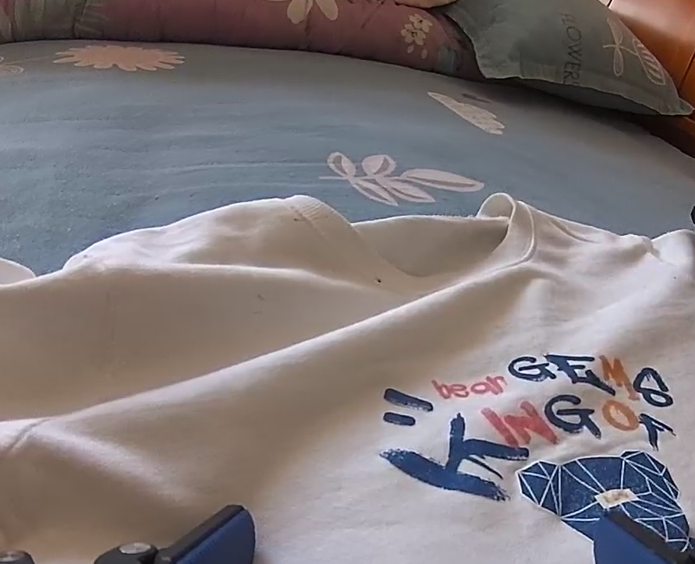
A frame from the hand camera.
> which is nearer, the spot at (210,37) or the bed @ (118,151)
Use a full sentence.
Of the spot at (210,37) and the bed @ (118,151), the lower depth value goes to the bed @ (118,151).
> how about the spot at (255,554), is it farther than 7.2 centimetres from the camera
yes
